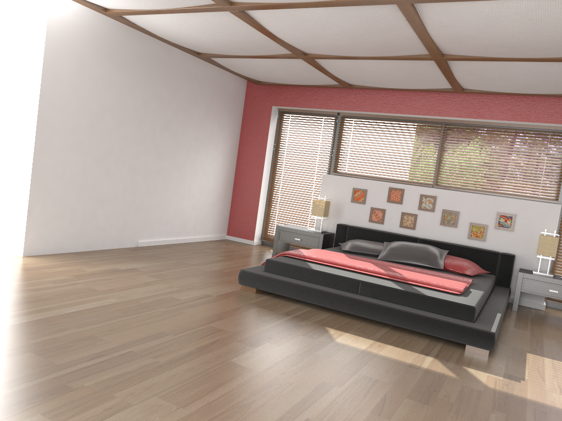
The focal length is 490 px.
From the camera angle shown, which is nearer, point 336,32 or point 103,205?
point 336,32

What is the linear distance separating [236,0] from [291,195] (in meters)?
3.80

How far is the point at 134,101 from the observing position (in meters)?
5.50

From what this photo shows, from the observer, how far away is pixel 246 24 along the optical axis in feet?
14.1

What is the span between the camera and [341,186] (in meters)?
6.60

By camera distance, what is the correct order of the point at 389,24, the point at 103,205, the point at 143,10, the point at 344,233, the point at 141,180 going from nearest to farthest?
the point at 389,24, the point at 143,10, the point at 103,205, the point at 141,180, the point at 344,233

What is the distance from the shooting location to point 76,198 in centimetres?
501

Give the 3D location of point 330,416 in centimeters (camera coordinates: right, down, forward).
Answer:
(23, 96, 228)

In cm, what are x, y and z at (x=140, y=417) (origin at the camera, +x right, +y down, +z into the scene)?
(-59, 87, 203)

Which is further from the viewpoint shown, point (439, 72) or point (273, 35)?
point (439, 72)

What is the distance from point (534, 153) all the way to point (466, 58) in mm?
2100

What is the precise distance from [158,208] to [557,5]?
4669 mm

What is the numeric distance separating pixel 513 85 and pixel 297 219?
342 centimetres

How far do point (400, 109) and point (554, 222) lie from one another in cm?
227

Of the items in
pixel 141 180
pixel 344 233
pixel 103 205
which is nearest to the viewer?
pixel 103 205

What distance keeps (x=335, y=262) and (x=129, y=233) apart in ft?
8.50

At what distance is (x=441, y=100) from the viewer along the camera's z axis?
6.10m

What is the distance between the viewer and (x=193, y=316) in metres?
3.49

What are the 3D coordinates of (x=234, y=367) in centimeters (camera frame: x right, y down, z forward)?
(-26, 87, 269)

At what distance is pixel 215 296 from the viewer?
4127mm

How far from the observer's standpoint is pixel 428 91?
598cm

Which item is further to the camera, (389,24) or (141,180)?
(141,180)

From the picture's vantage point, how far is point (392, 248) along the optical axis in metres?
5.51
